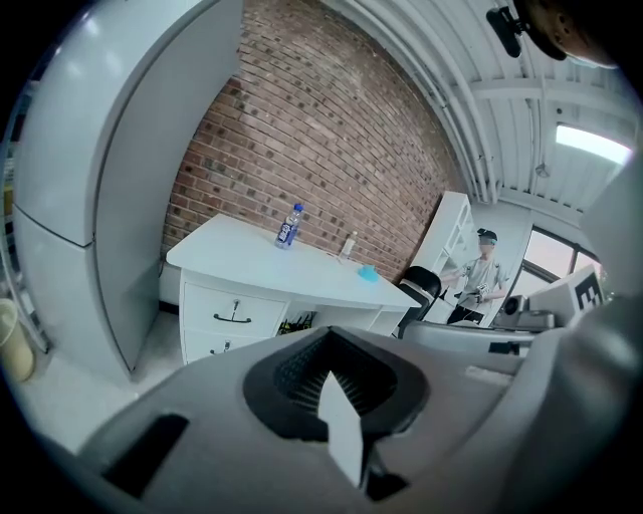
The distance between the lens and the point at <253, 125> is 61.5 cm.
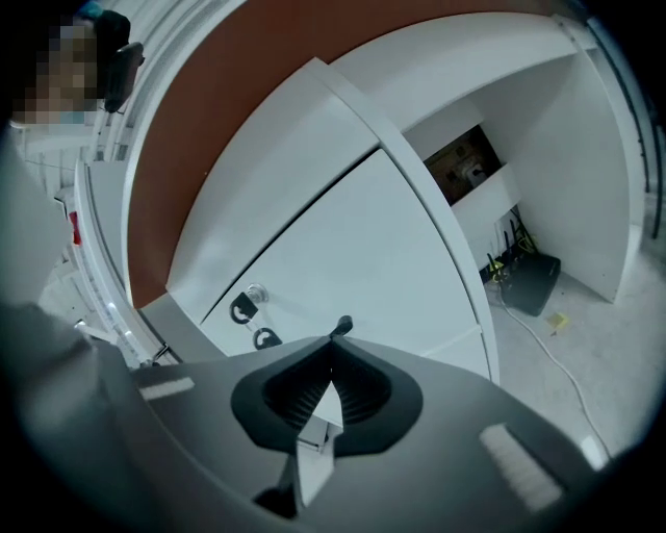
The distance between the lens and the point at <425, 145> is 45.5 cm.
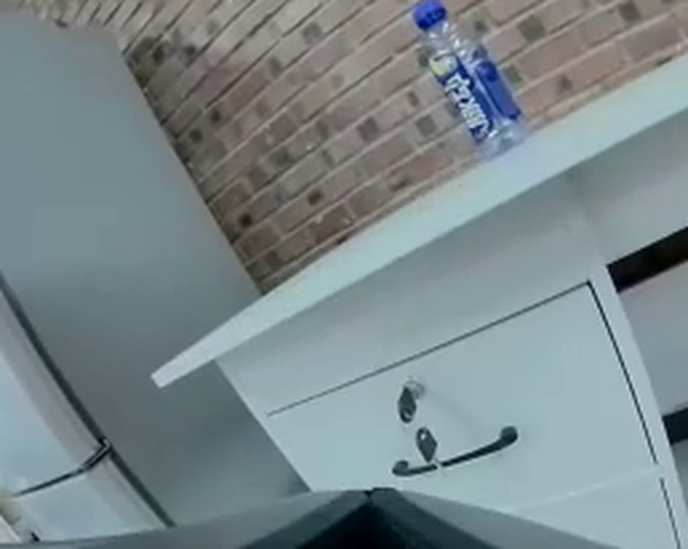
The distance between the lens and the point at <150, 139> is 84.3 cm.
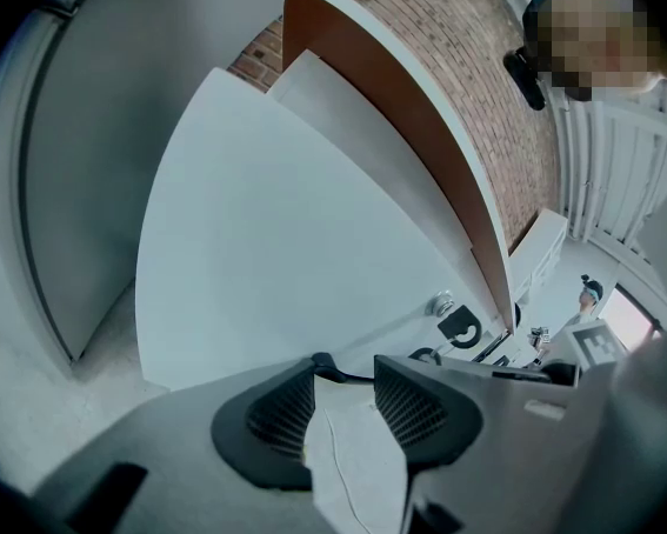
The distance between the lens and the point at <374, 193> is 15.9 cm.
